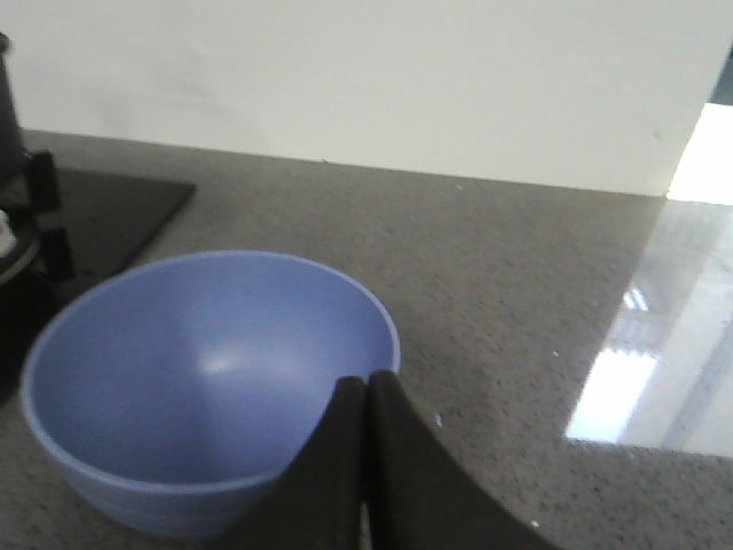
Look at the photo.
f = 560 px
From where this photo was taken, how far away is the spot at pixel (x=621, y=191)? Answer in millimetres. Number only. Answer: 606
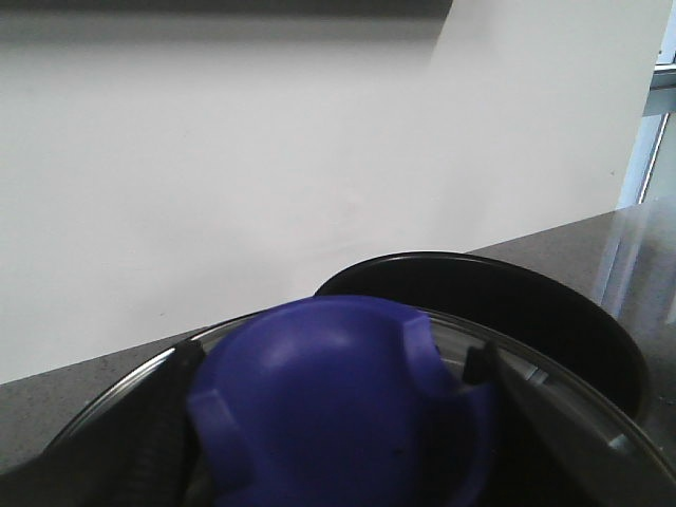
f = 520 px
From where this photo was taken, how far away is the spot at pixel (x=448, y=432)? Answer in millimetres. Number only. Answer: 91
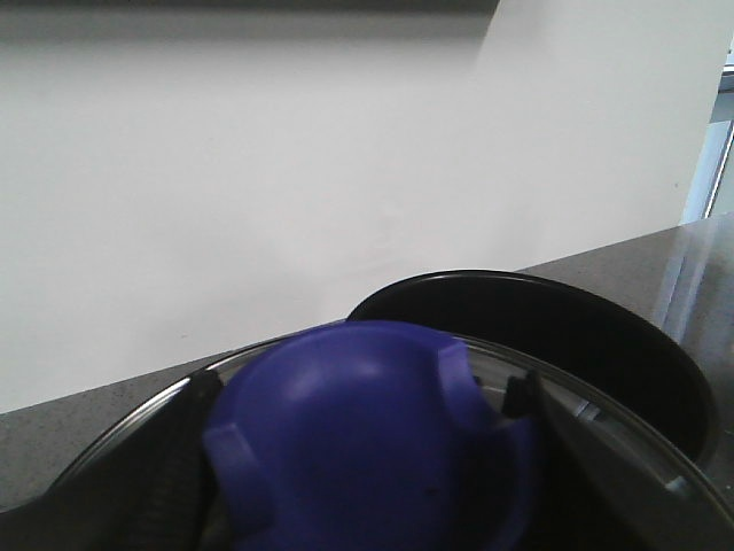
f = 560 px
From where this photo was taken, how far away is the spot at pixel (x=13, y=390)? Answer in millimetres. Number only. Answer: 427
